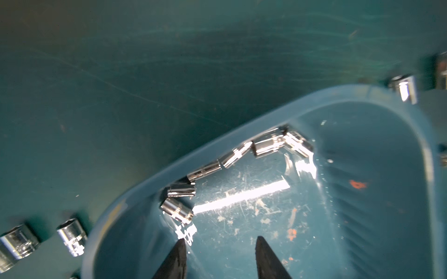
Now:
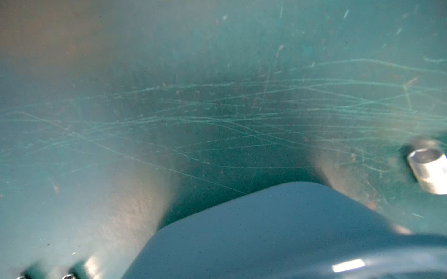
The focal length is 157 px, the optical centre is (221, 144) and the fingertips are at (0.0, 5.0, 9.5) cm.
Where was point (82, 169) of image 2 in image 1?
[89, 107]
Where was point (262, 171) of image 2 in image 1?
[248, 107]
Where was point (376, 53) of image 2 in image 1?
[327, 10]
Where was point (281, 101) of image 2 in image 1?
[260, 46]
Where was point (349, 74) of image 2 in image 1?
[309, 25]
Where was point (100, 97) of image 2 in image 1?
[109, 37]
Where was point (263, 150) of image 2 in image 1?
[248, 88]
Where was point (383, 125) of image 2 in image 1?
[337, 68]
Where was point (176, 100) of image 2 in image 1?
[175, 42]
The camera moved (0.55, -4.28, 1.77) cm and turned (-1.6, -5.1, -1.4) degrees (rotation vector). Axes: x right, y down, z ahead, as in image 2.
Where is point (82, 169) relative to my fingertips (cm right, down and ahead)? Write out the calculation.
Match in image 1: (89, 107)
Lens distortion: small
With the camera's turn undone = (89, 107) rotated by (1.6, 5.1, 1.4) degrees = (111, 102)
Shift in y = 102 - 169 = -67 px
Pixels from centre = 102 - 144 = -42 px
Depth = (focal length · move down - pixels from centre · move ahead) / shift = (157 · (-4.28) - (-42) · 1.77) / (-67) = (-671.96 - (-74.34)) / (-67) = -597.62 / (-67) = 8.9 cm
Right of the camera ≈ -8.0 cm
Down from the camera ≈ 1.3 cm
Offset = (right, down, depth) - fingertips = (-8.0, 1.3, 8.9) - (0.0, 5.0, 9.5) = (-8.0, -3.7, -0.6) cm
Would the fingertips close on that exact spot? no
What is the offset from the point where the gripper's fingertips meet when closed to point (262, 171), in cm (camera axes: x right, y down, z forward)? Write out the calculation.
Match in image 1: (248, 107)
Lens distortion: small
With the camera's turn undone = (248, 107) rotated by (1.6, 5.1, 1.4) degrees = (264, 102)
Shift in y = 102 - 171 = -69 px
Pixels from centre = 102 - 144 = -42 px
Depth = (focal length · move down - pixels from centre · move ahead) / shift = (157 · (-4.28) - (-42) · 1.77) / (-69) = (-671.96 - (-74.34)) / (-69) = -597.62 / (-69) = 8.7 cm
Right of the camera = (x - centre x) · depth / focal length = (262 - 221) · 8.7 / 157 = 2.3 cm
Down from the camera = (y - centre y) · depth / focal length = (171 - 144) · 8.7 / 157 = 1.5 cm
Offset = (right, down, depth) - fingertips = (2.3, 1.5, 8.7) - (0.0, 5.0, 9.5) = (2.3, -3.5, -0.8) cm
Would the fingertips close on that exact spot? no
